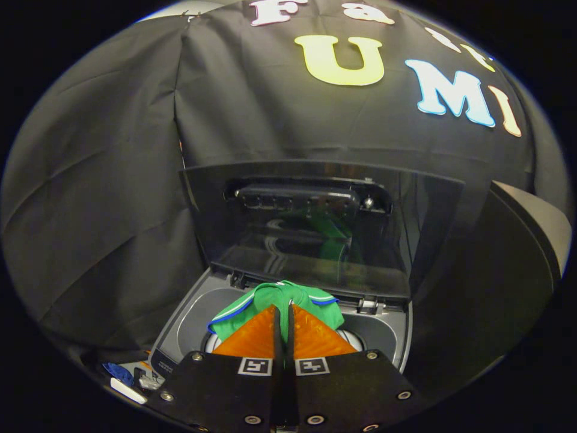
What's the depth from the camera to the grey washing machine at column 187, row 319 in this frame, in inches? 9.4
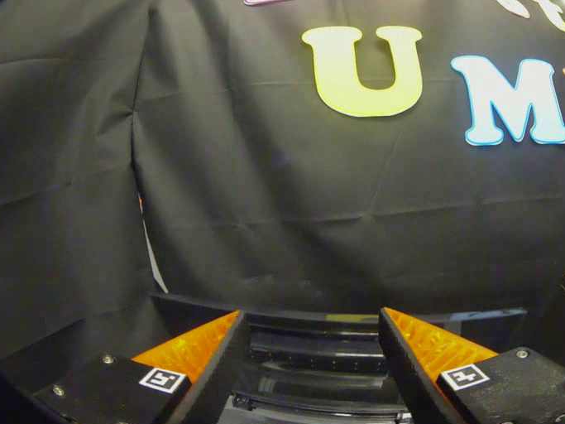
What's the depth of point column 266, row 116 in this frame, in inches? 25.3
